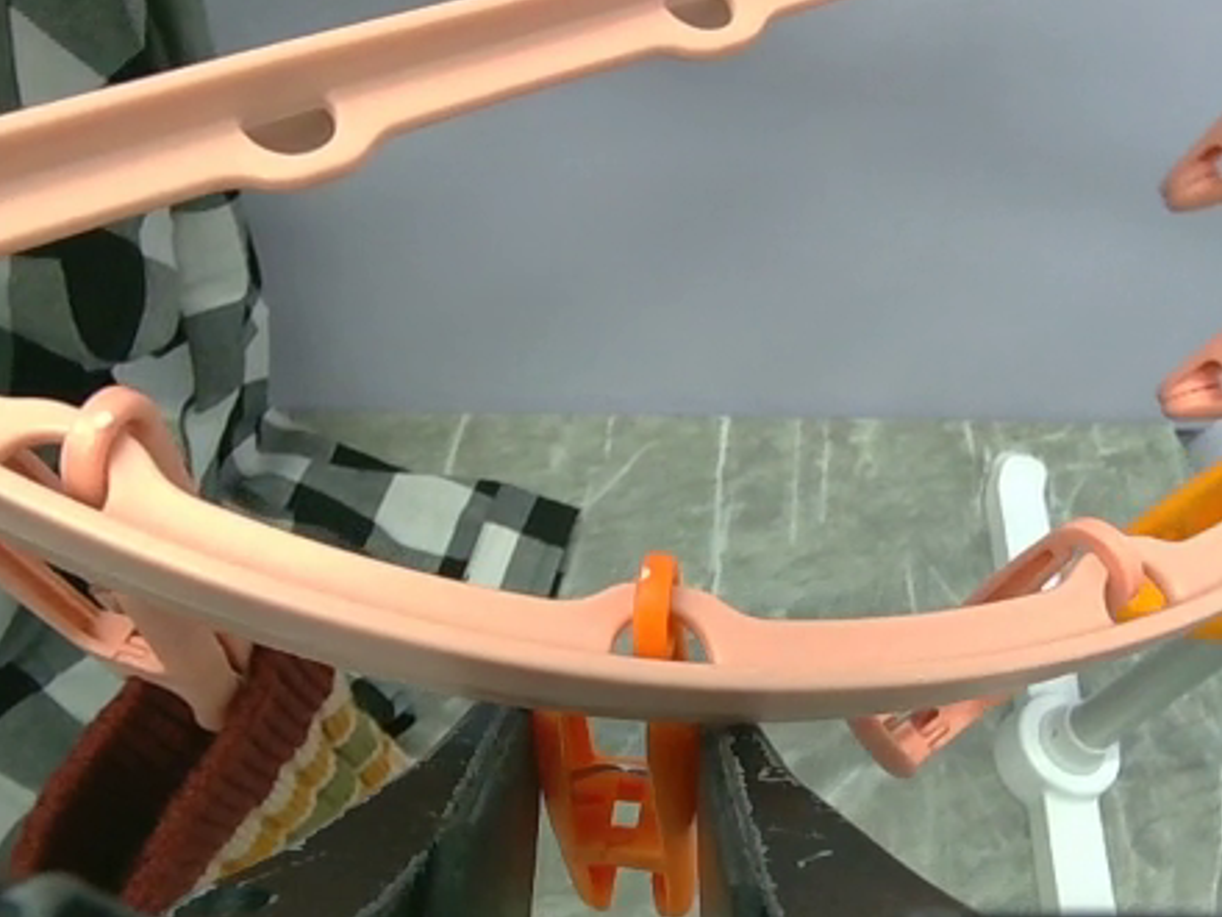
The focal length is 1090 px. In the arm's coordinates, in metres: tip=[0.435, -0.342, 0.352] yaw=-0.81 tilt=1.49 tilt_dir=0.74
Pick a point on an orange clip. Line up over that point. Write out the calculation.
Orange clip: at (590, 782)
Going straight down, the gripper lands at: (625, 708)
Gap right in the image: about -0.006 m
Gap up in the image: about -0.014 m
Image right, in the arm's axes = (cos(yaw), sin(yaw)) = (cos(-0.81), sin(-0.81)) = (0.689, -0.724)
Image up, in the arm's axes = (-sin(yaw), cos(yaw)) = (0.724, 0.689)
Move = gap right * image right + gap up * image up = -0.006 * (0.689, -0.724) + (-0.014) * (0.724, 0.689) = (-0.014, -0.005) m
New position = tip + move = (0.435, -0.342) + (-0.014, -0.005) = (0.421, -0.347) m
Distance to move = sqrt((-0.014)^2 + (-0.005)^2) = 0.015 m
Lined up before the move (within 0.02 m)? 0.015 < 0.02, so yes
